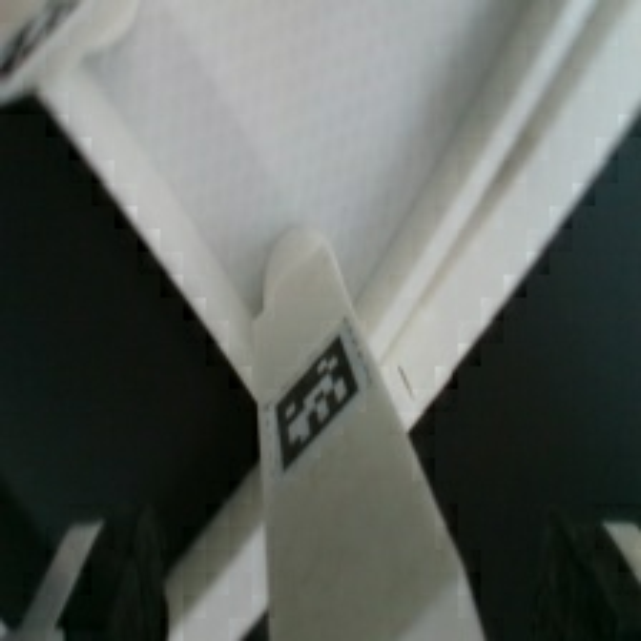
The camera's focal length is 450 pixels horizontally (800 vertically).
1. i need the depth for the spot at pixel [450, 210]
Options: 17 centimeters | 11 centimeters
17 centimeters
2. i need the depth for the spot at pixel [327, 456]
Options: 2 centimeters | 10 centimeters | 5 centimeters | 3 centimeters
10 centimeters
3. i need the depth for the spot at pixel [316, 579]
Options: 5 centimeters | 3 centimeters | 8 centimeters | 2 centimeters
8 centimeters
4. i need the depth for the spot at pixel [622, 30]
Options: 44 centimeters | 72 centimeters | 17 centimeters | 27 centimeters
17 centimeters
